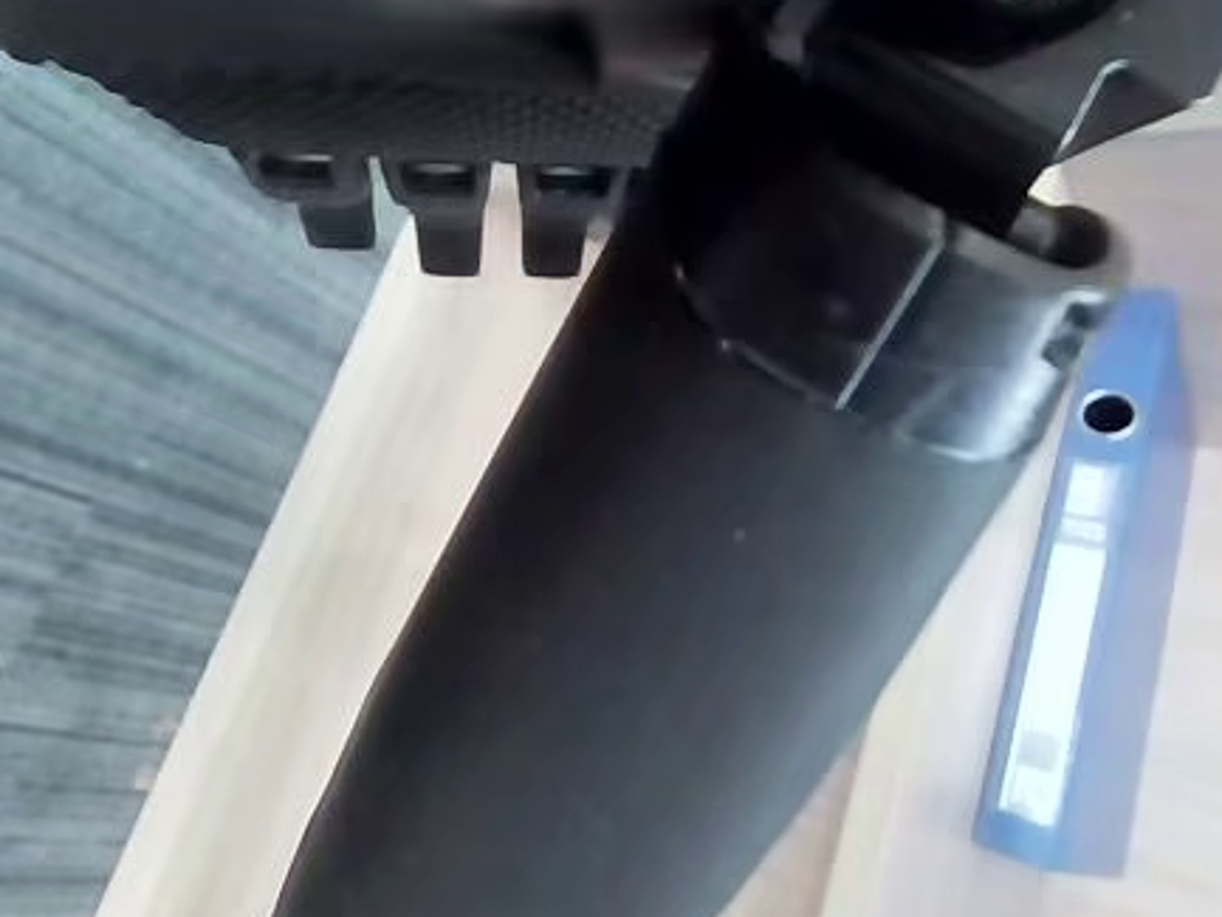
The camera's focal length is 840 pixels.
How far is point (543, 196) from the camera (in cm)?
12.5
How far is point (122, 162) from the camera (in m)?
0.532
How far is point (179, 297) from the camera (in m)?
0.566
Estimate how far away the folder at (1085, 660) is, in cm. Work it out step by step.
True size ≈ 30.5 cm
Opposite edges: (1045, 866), (1160, 290)
Apparent size = √((1160 − 1045)² + (866 − 290)²) = 587 px
Depth = focal length × true size ÷ apparent size = 840 × 30.5 ÷ 587 = 43.6 cm
